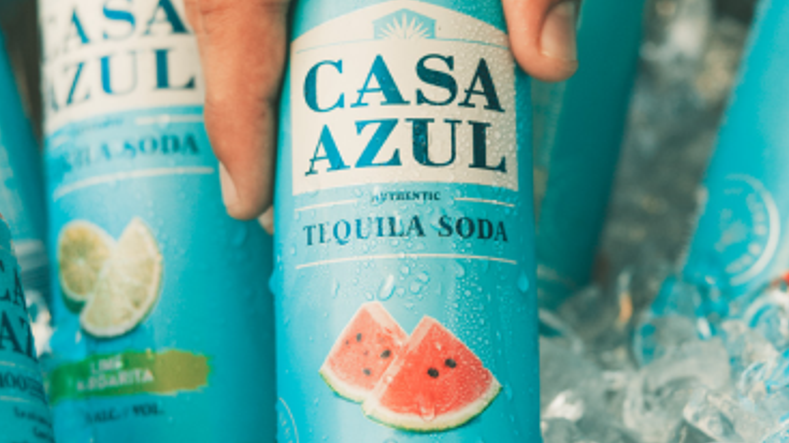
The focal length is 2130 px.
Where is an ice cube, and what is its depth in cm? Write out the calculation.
Pixel: (673, 388)
Opposite edges: (628, 429), (721, 345)
Span in the image = √((721 - 628)² + (429 - 345)²) = 125 px
True span ≈ 3.1 cm
Distance = focal length × true span / span in the image = 2130 × 3.1 / 125 = 52.8 cm
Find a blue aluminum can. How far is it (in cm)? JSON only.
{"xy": [405, 267], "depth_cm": 46.0}
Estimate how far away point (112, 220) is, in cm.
51.3
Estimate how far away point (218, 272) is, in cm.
51.0
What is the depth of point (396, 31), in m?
0.469
